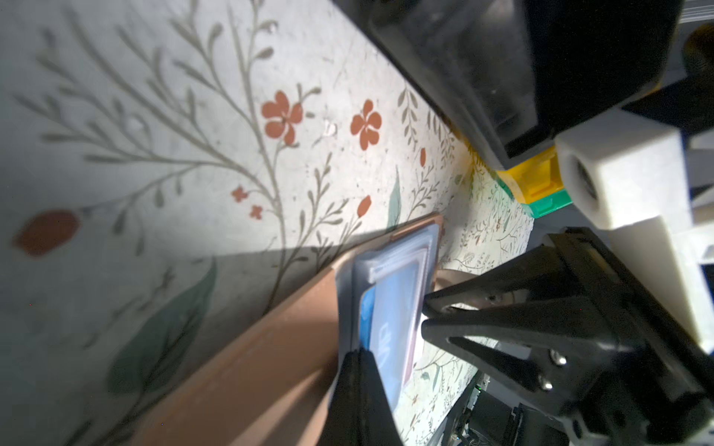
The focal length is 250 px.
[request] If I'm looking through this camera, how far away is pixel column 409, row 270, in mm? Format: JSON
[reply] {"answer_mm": 131}
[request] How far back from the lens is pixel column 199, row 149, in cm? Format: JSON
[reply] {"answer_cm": 5.6}
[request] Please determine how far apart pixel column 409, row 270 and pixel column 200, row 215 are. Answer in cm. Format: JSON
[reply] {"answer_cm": 10.0}
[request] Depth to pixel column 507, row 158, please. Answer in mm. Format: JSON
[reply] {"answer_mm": 125}
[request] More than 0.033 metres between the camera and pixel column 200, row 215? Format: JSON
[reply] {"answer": true}
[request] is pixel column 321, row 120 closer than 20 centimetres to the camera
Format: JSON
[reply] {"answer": true}
